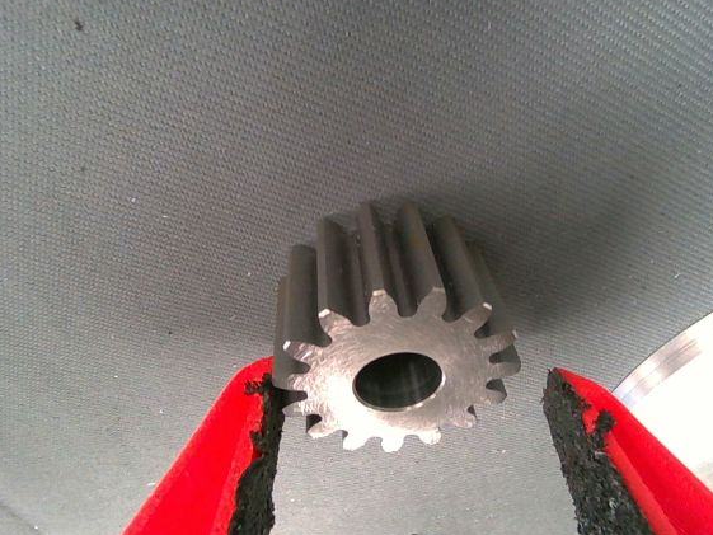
<question>what is distance of the point at [95, 313] to the camera
(in centimeters)</question>
<answer>10.0 cm</answer>
<question>Could you estimate how far the gear at pixel [397, 342] is from the camera in centimeters?</question>
<answer>7.8 cm</answer>
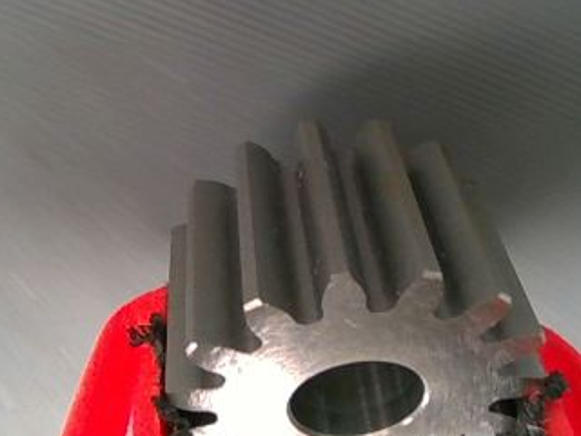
<question>what is distance of the point at [409, 398] to the camera
(in centimeters)</question>
<answer>8.4 cm</answer>
<question>Could you estimate how far the gear at pixel [338, 333] is from the camera in centimeters?</question>
<answer>7.2 cm</answer>
